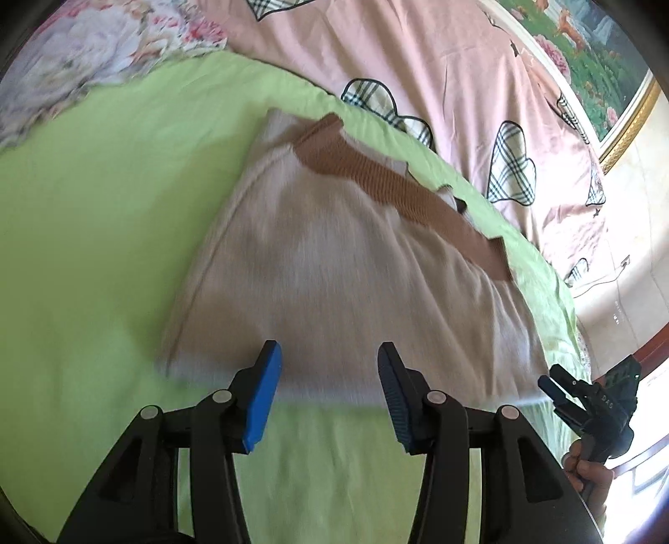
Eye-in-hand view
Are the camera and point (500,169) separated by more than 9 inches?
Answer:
Yep.
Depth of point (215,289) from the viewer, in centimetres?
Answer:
About 12.9 centimetres.
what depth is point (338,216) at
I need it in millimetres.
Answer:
About 199 millimetres from the camera.
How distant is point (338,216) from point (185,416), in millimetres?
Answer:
It's about 171 millimetres.
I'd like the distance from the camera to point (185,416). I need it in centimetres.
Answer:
6.8 centimetres or so.
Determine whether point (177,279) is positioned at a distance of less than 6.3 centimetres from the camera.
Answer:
Nope.
